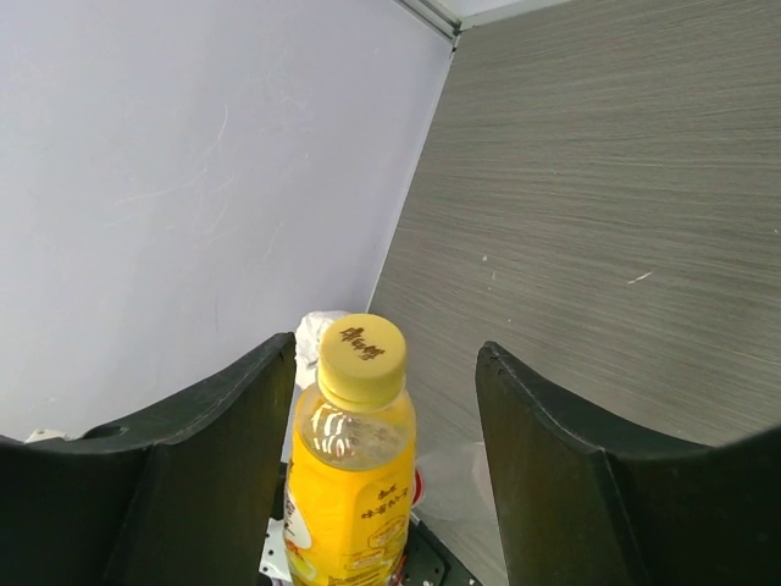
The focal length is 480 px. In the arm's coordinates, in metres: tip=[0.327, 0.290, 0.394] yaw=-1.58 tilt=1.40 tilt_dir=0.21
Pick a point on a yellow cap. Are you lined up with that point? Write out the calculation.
Yellow cap: at (363, 346)
Where the gripper would land if lowered straight down: (765, 442)
Offset right in the image: about -0.022 m
Offset up in the image: about 0.008 m
Image right, in the arm's axes = (cos(yaw), sin(yaw)) = (cos(-1.58), sin(-1.58)) = (-0.009, -1.000)
Image up, in the arm's axes = (-sin(yaw), cos(yaw)) = (1.000, -0.009)
Move = offset right * image right + offset up * image up = -0.022 * (-0.009, -1.000) + 0.008 * (1.000, -0.009) = (0.008, 0.022) m
New position = tip + move = (0.327, 0.290) + (0.008, 0.022) = (0.335, 0.312) m
Length of the move = sqrt(0.008^2 + 0.022^2) = 0.023 m
Lined up (within 0.02 m)? 0.023 >= 0.02, so no
